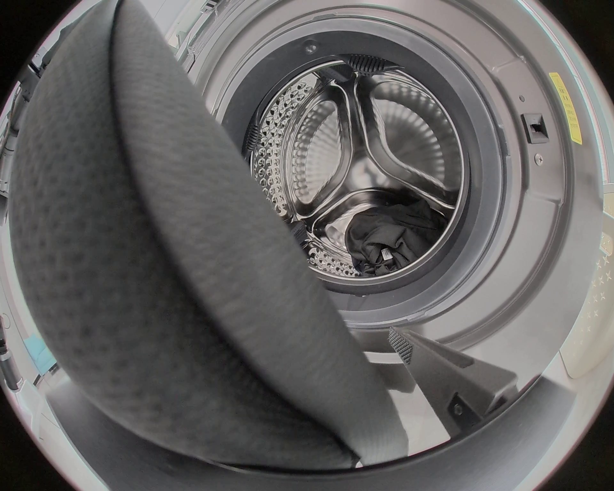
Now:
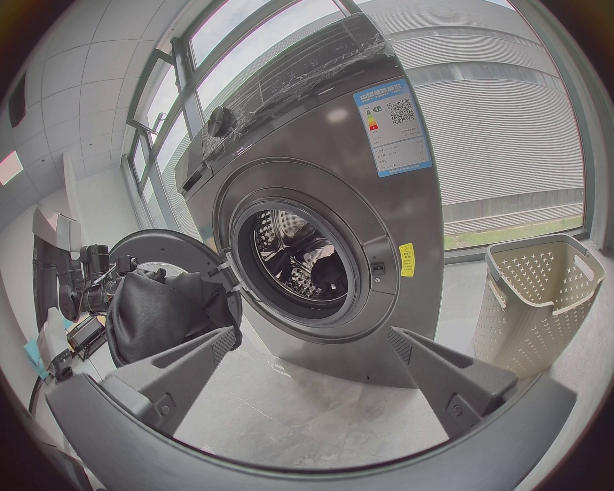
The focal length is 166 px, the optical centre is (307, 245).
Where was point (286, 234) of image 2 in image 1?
[301, 199]
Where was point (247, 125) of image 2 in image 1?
out of view
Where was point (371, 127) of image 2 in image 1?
out of view
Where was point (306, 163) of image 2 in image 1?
out of view
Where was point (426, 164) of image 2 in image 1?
out of view
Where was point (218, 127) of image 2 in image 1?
out of view
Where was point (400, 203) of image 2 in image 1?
out of view
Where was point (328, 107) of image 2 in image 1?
out of view
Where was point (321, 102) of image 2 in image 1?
out of view
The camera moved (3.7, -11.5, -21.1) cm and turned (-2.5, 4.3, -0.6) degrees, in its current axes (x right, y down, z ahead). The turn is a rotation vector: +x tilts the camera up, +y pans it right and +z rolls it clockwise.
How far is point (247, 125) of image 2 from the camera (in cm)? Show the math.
In image 1: out of view, so can't triangulate
Depth by eye ≈ 22.1 cm
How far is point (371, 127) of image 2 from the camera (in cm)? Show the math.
In image 1: out of view, so can't triangulate
Depth by eye ≈ 16.3 cm
